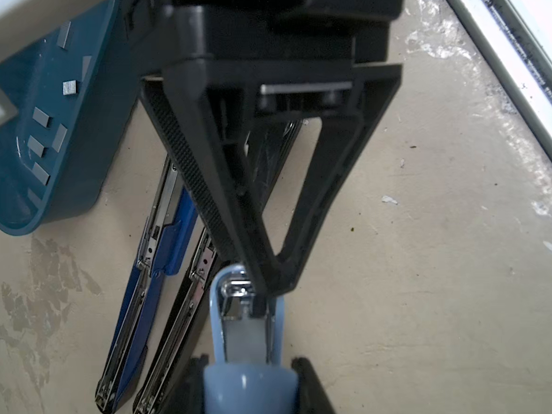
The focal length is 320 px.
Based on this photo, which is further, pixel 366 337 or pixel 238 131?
pixel 366 337

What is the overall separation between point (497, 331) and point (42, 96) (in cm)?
43.9

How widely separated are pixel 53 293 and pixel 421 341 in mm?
364

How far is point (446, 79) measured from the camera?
0.670 ft

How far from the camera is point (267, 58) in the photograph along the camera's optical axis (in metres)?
0.072

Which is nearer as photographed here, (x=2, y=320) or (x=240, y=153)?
(x=240, y=153)

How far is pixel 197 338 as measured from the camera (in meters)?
0.271

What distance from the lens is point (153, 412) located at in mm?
265

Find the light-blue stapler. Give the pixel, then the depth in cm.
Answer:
(248,400), 7.4 cm

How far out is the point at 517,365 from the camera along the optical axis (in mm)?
205

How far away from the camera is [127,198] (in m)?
0.293

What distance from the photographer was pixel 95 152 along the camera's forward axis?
0.860 ft

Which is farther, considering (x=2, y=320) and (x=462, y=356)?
(x=2, y=320)

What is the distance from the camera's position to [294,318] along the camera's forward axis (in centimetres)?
24.7

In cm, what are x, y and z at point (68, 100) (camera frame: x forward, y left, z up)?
(30.3, 21.5, 10.3)

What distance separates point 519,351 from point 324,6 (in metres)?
0.225

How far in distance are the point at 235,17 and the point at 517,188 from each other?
20.1cm

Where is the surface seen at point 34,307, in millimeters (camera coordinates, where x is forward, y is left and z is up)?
(349, 283, -110)
